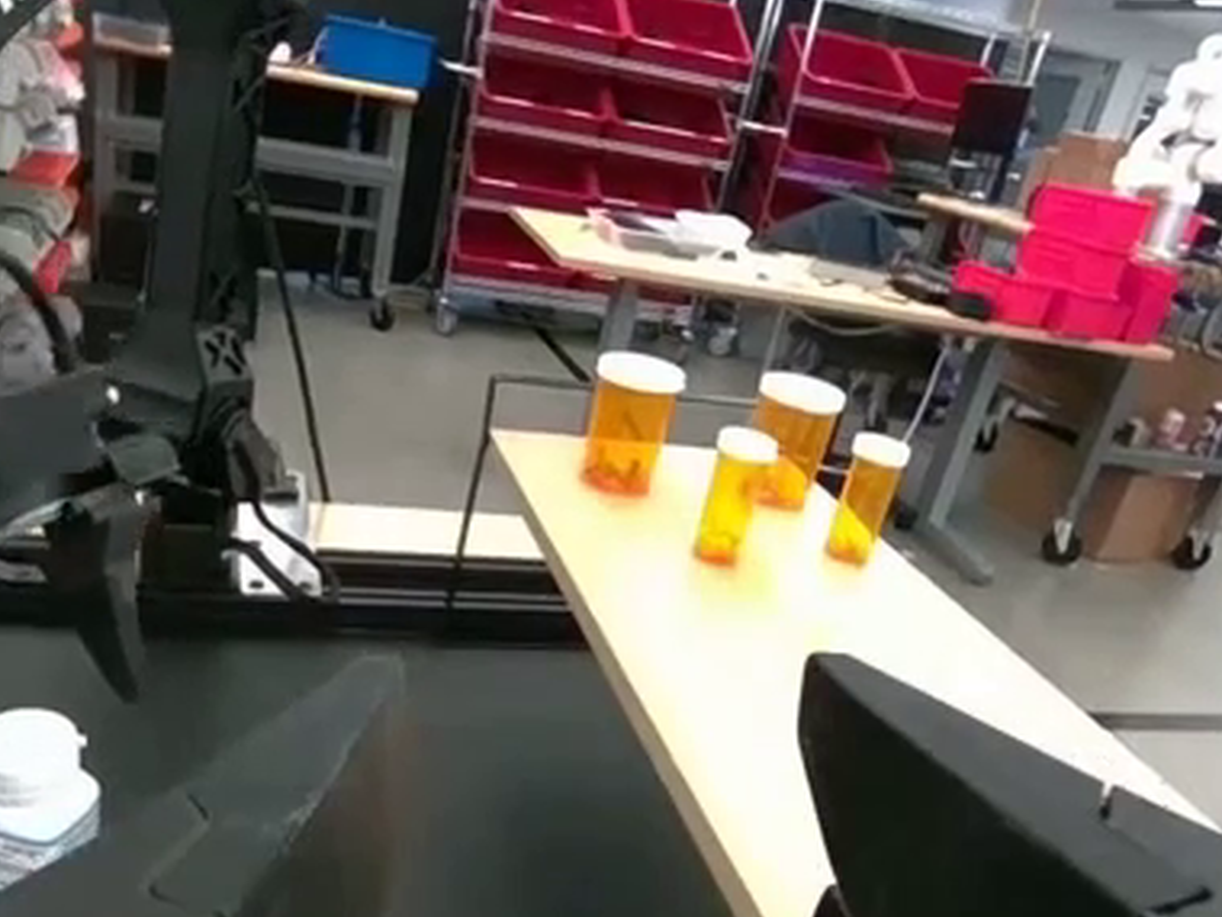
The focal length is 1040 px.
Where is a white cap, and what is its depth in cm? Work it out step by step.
Location: (20, 751)
Opposite edges: (15, 713), (32, 798)
Apparent span = √((32 − 15)² + (798 − 713)²) = 87 px
Physical span ≈ 3.4 cm
Depth = focal length × physical span ÷ apparent span = 1040 × 3.4 ÷ 87 = 40.6 cm
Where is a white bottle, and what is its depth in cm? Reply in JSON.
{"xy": [27, 815], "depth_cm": 38.5}
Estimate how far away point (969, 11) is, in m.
4.73
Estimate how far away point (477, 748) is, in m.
0.57
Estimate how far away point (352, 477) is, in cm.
295.9
